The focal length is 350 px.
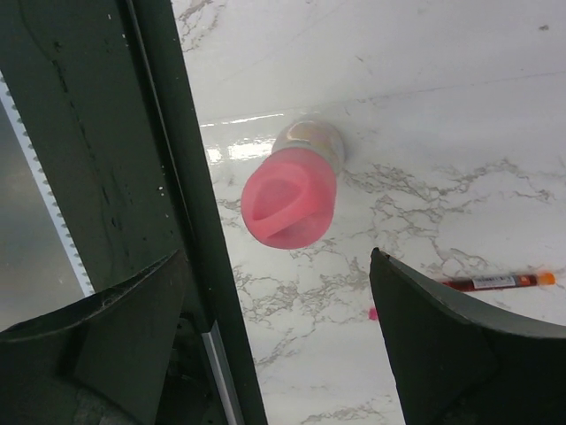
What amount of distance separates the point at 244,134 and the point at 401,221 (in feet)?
0.464

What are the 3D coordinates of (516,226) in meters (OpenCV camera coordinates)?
(0.179, 0.010, 0.261)

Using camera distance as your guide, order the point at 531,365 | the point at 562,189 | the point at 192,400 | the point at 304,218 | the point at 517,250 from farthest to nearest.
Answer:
1. the point at 192,400
2. the point at 517,250
3. the point at 562,189
4. the point at 304,218
5. the point at 531,365

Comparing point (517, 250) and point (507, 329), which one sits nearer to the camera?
point (507, 329)

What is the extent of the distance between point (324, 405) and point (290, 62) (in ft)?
1.125

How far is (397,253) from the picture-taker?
286 mm

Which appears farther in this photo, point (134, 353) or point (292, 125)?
point (292, 125)

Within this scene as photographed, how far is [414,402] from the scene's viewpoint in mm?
102

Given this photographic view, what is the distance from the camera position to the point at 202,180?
29.2 centimetres

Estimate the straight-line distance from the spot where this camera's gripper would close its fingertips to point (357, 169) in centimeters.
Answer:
14.1

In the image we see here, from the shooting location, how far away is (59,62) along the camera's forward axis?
0.862 feet

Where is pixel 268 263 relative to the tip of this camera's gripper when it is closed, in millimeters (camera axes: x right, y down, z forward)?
(-10, 24, 162)

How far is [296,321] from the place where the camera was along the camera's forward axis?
13.08 inches

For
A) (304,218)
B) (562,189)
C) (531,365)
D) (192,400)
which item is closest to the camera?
(531,365)

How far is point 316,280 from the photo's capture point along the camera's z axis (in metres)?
0.310

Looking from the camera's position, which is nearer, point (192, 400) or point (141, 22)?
point (141, 22)

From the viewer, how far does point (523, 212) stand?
25.6 cm

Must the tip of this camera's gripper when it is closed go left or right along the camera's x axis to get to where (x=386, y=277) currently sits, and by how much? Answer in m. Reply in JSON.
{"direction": "right", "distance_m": 0.041}

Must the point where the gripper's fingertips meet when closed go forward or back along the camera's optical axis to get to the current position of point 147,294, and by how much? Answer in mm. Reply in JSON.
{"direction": "back", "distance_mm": 42}

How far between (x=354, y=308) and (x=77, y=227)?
26.8cm

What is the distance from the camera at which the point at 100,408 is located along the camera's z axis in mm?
80

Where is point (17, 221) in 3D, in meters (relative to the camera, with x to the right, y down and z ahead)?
(-0.264, 0.009, 0.341)

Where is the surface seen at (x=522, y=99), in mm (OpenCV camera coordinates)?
(160, -75, 228)

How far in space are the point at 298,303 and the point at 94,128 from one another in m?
0.232

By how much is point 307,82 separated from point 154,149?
0.441 ft

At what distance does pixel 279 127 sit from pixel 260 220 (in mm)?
134

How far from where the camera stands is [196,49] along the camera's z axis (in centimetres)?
24.9
